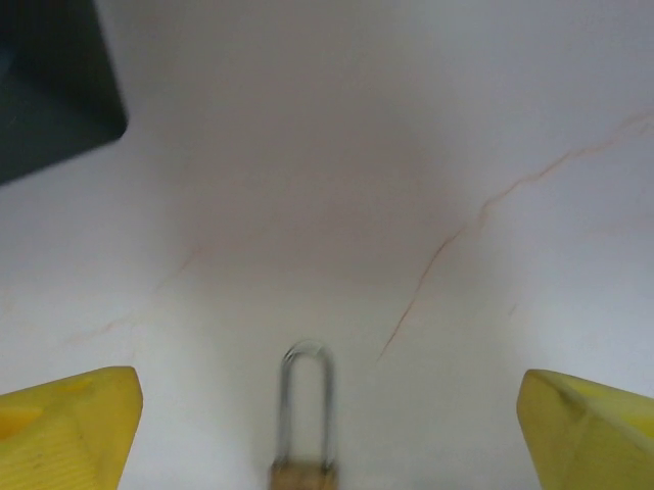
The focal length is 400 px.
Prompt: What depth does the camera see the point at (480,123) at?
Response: It's roughly 188 mm from the lens.

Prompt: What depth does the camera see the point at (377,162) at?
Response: It's roughly 192 mm from the lens.

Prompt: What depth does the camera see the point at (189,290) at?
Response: It's roughly 198 mm from the lens.

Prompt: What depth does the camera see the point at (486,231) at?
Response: It's roughly 184 mm from the lens.

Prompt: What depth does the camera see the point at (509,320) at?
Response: It's roughly 180 mm from the lens.

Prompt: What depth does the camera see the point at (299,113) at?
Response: It's roughly 197 mm from the lens.

